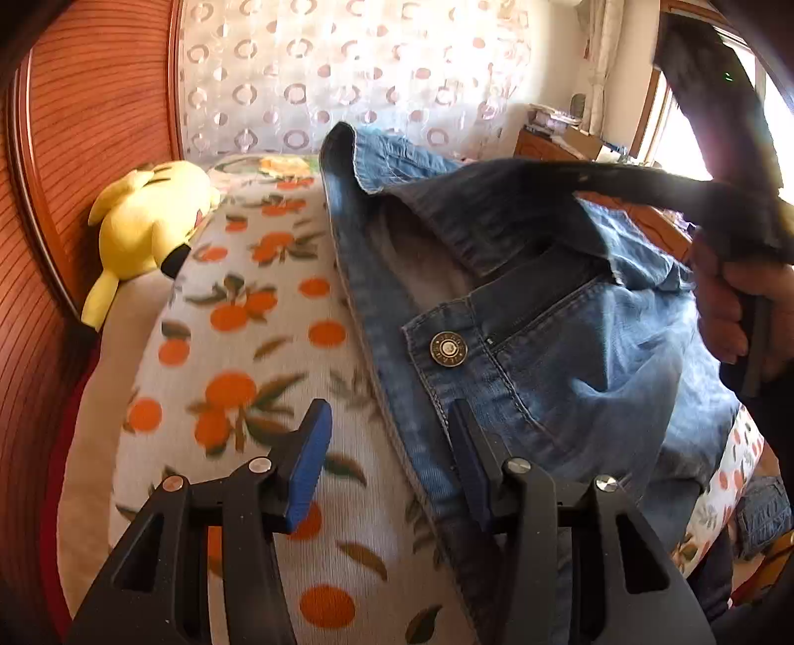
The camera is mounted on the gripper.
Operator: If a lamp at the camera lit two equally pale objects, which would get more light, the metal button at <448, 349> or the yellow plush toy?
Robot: The metal button.
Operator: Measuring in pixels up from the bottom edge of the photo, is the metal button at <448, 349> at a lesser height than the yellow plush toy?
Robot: Yes.
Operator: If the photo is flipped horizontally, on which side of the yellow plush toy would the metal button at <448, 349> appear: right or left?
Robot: Left.
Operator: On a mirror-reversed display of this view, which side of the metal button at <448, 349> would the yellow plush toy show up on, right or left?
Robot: Right.
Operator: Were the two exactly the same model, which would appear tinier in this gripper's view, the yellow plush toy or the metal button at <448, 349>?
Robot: The yellow plush toy.
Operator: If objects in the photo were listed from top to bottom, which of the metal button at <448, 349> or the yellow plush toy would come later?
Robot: The metal button.
